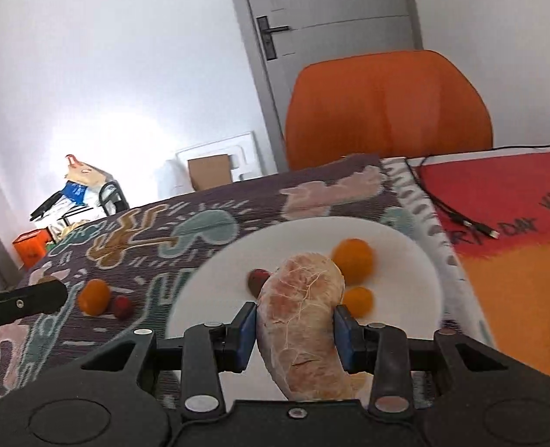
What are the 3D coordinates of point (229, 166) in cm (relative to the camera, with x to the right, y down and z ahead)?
(-25.0, -31.1, 173.0)

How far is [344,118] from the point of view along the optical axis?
2.275 ft

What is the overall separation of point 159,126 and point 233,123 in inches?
17.11

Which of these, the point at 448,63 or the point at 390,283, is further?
the point at 448,63

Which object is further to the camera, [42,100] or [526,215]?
[42,100]

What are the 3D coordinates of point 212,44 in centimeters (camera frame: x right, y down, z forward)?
(-33.2, -91.5, 145.8)

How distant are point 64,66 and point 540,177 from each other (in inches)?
87.84

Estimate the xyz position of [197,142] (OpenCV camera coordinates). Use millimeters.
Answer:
(-437, -450, 1733)

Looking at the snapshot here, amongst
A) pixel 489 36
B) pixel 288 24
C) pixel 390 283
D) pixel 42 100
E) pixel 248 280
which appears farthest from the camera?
pixel 42 100

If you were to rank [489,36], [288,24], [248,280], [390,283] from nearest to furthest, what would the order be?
[390,283] < [248,280] < [489,36] < [288,24]

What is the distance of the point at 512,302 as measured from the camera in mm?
207

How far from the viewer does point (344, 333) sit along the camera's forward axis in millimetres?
98

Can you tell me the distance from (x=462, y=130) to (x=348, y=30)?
1.068m

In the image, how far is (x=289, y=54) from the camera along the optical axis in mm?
1463

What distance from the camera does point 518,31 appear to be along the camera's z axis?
60.0 cm

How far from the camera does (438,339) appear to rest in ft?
0.259

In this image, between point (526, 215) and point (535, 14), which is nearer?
point (526, 215)

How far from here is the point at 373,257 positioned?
25.6 centimetres

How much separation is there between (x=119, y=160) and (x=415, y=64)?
1736mm

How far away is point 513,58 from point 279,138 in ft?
3.992

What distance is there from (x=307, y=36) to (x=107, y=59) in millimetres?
1125

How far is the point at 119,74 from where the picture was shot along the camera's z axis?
1.544 m

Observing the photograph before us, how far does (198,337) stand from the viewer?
87 millimetres
